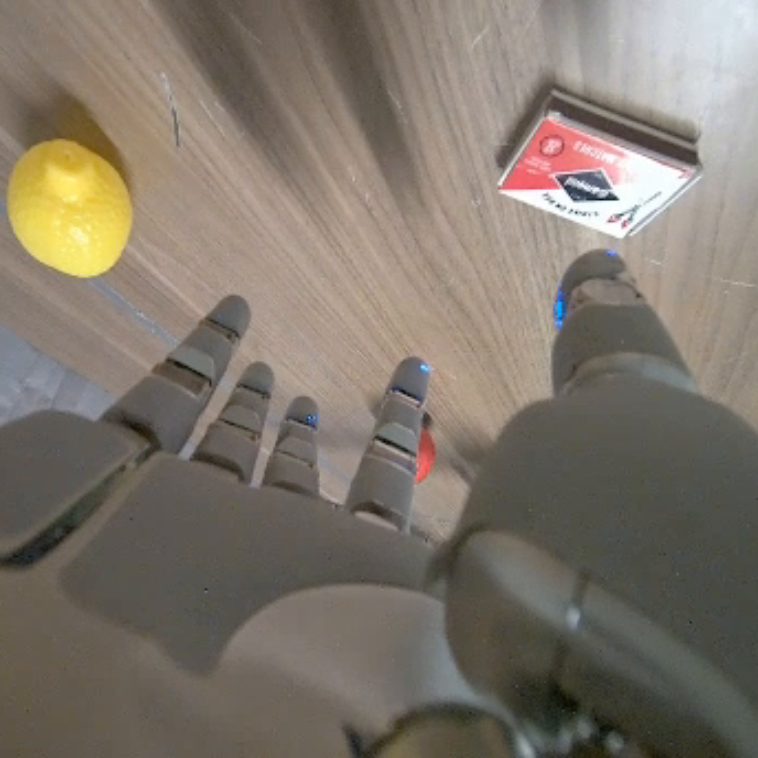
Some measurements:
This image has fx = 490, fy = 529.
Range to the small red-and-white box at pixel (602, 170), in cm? 17.3
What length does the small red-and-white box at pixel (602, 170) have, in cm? 5.7
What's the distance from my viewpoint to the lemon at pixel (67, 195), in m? 0.234
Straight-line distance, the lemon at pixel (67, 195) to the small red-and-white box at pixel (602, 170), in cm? 23.0
